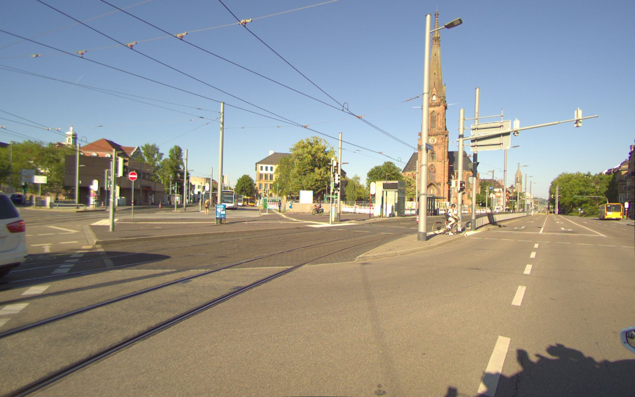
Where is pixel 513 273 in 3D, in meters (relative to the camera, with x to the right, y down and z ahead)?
(4.40, 1.58, 7.39)

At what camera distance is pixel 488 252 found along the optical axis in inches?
403

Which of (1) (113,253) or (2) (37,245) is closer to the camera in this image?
(2) (37,245)

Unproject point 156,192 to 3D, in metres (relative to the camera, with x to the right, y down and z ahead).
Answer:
(-35.56, -1.73, 70.99)

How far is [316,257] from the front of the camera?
900 centimetres

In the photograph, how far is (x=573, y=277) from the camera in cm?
690

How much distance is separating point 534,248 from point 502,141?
8748 millimetres

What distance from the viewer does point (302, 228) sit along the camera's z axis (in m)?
18.5

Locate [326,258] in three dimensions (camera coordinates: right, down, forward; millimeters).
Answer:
(191, 1534, 9071)

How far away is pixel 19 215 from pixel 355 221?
2179cm

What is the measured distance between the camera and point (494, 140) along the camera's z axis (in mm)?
18379

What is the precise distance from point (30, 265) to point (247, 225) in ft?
39.9

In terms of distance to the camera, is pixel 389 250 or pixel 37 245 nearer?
pixel 37 245

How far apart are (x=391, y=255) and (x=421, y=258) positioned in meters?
0.86

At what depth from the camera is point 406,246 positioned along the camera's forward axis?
1063 cm

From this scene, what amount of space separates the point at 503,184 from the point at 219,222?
3302 centimetres

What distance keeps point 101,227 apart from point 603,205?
272 feet

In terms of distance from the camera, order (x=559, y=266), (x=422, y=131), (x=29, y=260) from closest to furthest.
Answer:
(x=29, y=260) < (x=559, y=266) < (x=422, y=131)

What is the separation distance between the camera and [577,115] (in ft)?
52.3

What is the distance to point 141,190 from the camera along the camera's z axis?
6431cm

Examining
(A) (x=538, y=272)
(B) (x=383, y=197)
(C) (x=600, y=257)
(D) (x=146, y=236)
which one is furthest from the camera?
(B) (x=383, y=197)

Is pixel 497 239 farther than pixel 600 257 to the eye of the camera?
Yes

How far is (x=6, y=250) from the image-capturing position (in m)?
5.30
